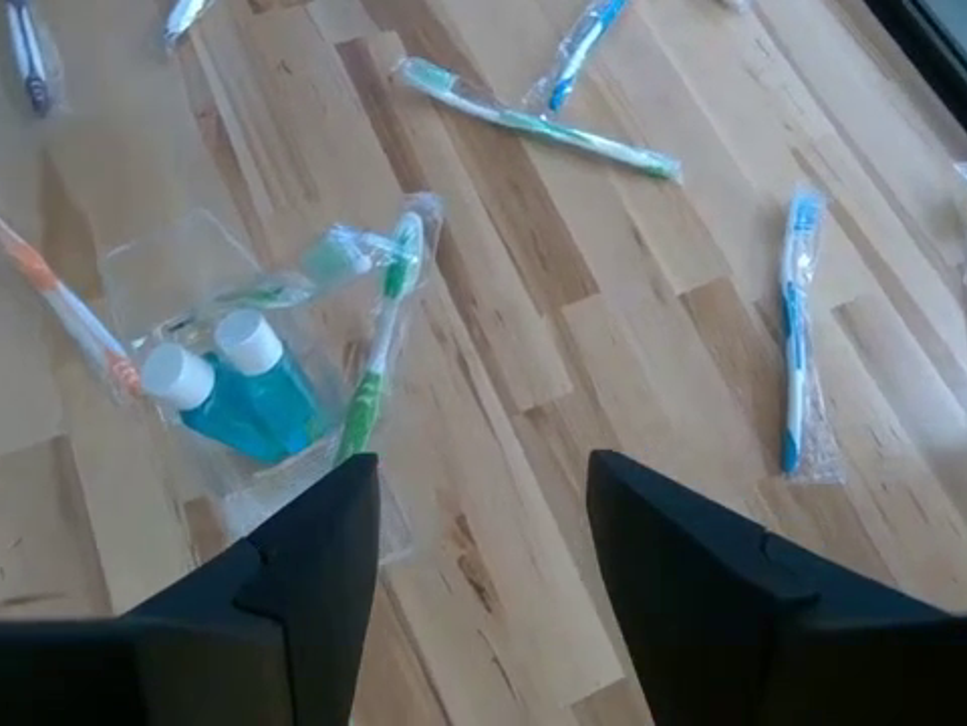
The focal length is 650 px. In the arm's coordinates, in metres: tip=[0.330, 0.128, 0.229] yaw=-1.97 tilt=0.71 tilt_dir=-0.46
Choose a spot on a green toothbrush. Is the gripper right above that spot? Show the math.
Green toothbrush: at (407, 234)
Where the gripper would land: (426, 560)
Gap right in the image ≈ -0.015 m
Gap up in the image ≈ 0.094 m
Image right, in the arm's axes = (cos(yaw), sin(yaw)) = (cos(-1.97), sin(-1.97)) = (-0.389, -0.921)
Image up, in the arm's axes = (-sin(yaw), cos(yaw)) = (0.921, -0.389)
Move = gap right * image right + gap up * image up = -0.015 * (-0.389, -0.921) + 0.094 * (0.921, -0.389) = (0.092, -0.023) m
Goal = tip + move = (0.330, 0.128) + (0.092, -0.023) = (0.422, 0.105) m
Distance to move = sqrt(0.092^2 + (-0.023)^2) = 0.095 m
Lined up (within 0.02 m)? 0.095 >= 0.02, so no
